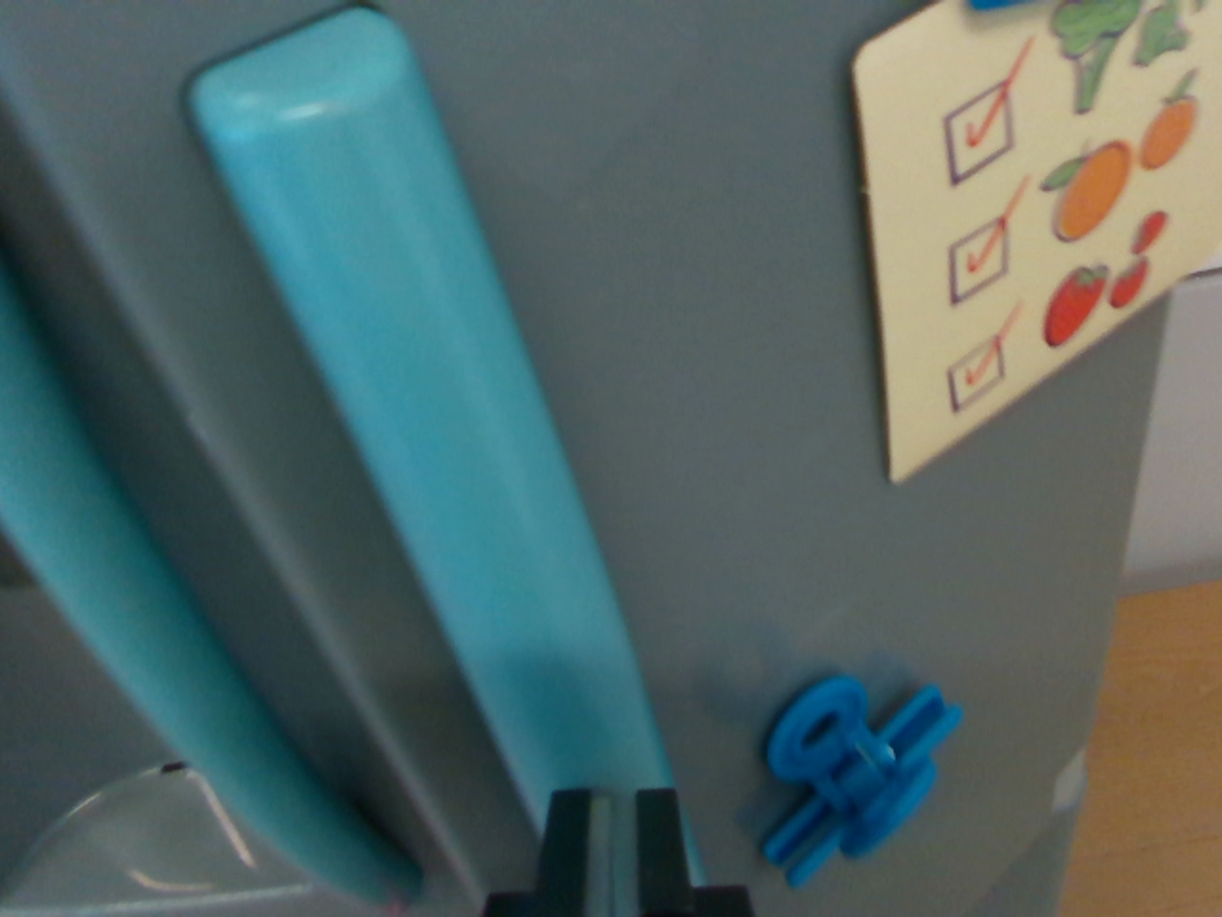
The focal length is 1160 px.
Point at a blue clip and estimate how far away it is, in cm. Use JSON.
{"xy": [871, 778], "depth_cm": 22.5}
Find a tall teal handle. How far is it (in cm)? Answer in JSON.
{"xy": [319, 128], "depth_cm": 10.1}
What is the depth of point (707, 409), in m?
0.158
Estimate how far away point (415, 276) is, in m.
0.109
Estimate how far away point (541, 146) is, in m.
0.124
